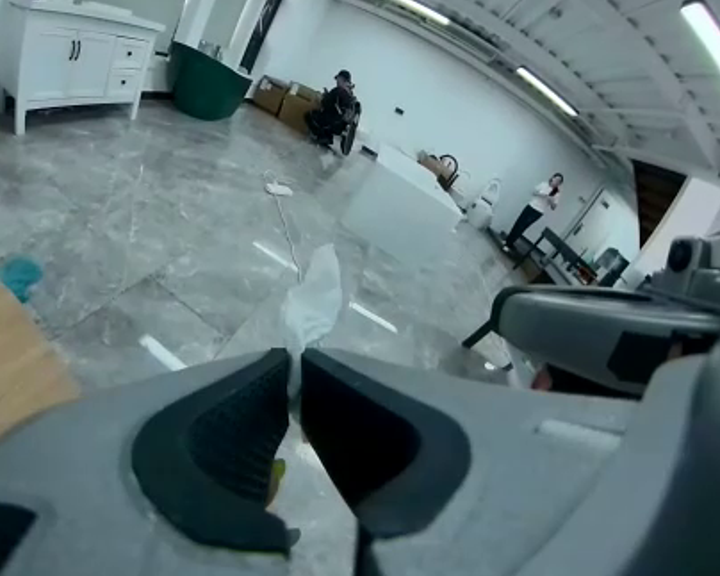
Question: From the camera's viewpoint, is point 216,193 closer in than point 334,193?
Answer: yes

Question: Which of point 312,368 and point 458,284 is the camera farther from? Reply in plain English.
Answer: It would be point 458,284.

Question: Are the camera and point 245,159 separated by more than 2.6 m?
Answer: no

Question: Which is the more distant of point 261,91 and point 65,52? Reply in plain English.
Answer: Point 261,91, by depth.

